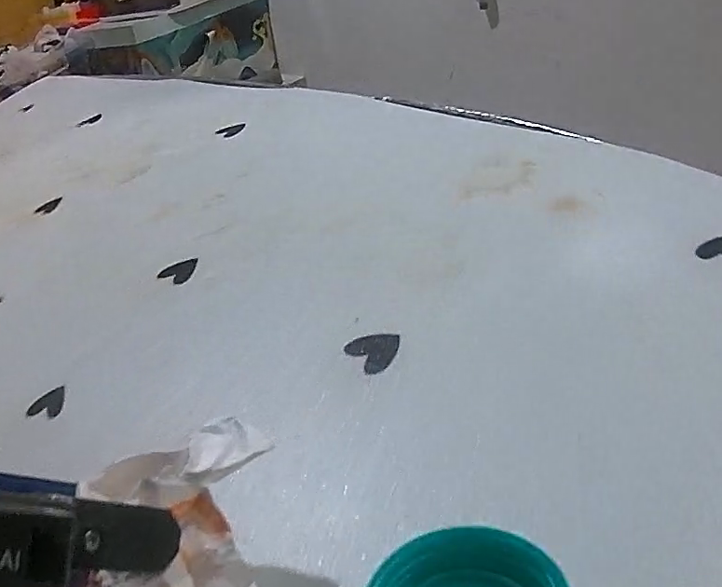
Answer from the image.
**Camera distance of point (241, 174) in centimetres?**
52.2 cm.

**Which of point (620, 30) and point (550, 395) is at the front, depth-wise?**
Point (550, 395).

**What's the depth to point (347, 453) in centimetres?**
27.3 cm.

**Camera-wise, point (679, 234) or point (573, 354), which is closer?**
Point (573, 354).

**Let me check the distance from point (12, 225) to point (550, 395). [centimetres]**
50.0 cm.

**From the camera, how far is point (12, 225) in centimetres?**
56.8 cm.

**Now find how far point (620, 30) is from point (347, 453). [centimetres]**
87.0 cm.

